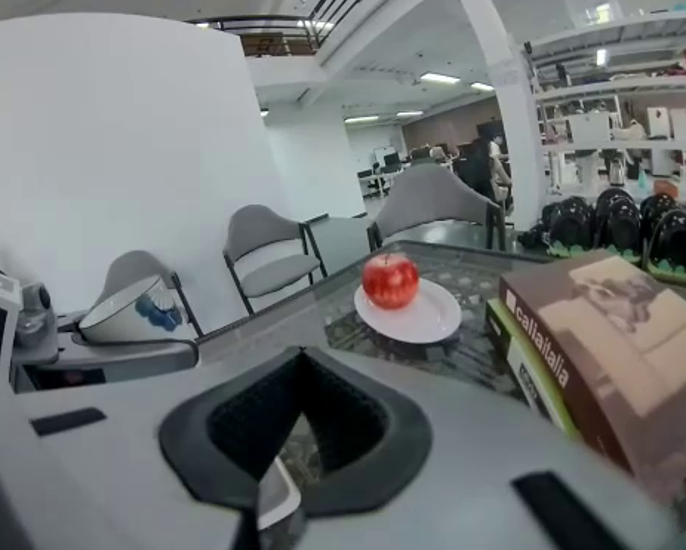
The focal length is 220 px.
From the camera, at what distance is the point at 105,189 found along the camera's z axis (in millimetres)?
758

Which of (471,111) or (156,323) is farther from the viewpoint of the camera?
(471,111)

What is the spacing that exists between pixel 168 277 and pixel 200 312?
0.351 m

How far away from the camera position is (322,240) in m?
3.367

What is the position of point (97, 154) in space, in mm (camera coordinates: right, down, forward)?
(-1352, -642, 667)

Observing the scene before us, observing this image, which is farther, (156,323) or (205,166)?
(205,166)

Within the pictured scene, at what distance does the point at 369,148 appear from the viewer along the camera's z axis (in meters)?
5.360

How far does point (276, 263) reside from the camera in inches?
52.43

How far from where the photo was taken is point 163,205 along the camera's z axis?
989 millimetres

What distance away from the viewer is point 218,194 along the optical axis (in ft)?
3.825

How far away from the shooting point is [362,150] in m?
5.265

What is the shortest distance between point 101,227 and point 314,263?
127.3 centimetres

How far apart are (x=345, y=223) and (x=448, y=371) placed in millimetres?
4126

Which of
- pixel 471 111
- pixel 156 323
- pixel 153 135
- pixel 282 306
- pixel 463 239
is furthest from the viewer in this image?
pixel 471 111

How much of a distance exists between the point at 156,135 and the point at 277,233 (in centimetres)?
97.3

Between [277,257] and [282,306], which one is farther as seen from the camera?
[277,257]

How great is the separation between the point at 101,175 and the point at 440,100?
22.734 feet

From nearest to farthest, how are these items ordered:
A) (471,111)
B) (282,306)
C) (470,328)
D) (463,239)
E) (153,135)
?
(470,328)
(282,306)
(153,135)
(463,239)
(471,111)

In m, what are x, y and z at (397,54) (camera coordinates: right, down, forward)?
(1.059, -3.389, 2.576)

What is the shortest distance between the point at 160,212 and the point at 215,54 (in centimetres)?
113.4

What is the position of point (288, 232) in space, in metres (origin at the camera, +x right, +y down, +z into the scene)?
(-0.333, -0.263, 1.325)

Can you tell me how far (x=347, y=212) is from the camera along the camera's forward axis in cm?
496.0

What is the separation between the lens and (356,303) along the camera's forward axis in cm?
33.9
